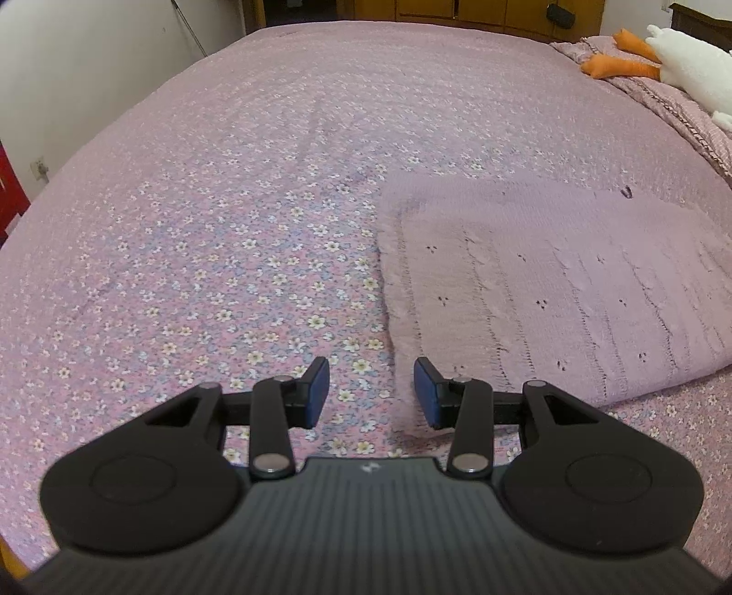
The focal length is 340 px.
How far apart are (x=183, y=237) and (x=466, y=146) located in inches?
11.92

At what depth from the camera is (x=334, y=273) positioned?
0.226 meters

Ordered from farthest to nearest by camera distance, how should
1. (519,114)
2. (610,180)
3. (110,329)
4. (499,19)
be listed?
(499,19)
(519,114)
(610,180)
(110,329)

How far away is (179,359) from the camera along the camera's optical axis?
0.609ft

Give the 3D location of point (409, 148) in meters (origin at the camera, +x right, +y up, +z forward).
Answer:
(0.039, 0.151, 0.335)

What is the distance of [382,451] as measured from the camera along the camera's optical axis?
0.514 feet

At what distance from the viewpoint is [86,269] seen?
0.754 ft

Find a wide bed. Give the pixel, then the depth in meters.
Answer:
(228,183), 0.296 meters

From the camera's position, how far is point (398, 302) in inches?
8.27

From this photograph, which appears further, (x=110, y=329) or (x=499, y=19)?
(x=499, y=19)

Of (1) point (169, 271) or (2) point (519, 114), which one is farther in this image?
(2) point (519, 114)

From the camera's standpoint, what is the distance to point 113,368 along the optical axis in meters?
0.178

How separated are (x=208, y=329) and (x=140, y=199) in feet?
0.673

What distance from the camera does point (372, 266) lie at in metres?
0.231

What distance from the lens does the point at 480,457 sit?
63mm

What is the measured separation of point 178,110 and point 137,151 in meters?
0.141

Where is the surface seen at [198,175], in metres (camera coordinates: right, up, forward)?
(-0.181, 0.121, 0.309)

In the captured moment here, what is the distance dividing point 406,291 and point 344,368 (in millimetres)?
65
